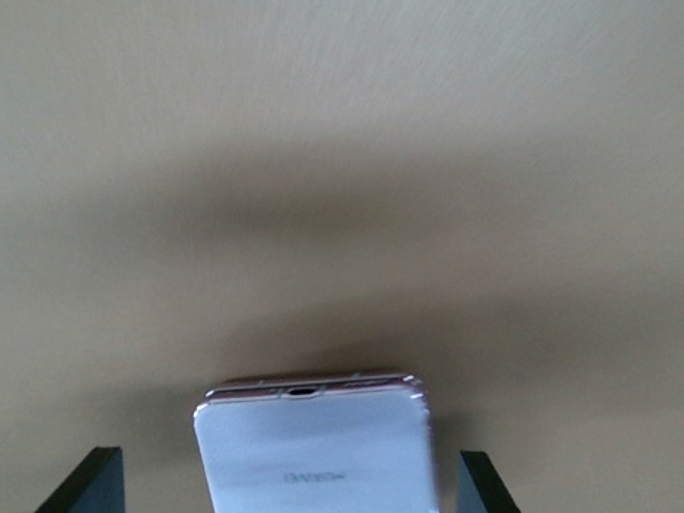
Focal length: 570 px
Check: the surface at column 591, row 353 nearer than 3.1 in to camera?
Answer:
no
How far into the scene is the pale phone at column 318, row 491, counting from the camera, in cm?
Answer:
about 18.2 cm
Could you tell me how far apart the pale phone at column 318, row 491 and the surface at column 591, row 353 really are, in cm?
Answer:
about 9.8 cm
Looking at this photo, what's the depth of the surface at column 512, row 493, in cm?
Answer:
about 19.7 cm
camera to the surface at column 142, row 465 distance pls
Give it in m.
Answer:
about 0.200 m
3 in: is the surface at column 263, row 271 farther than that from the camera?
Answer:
yes
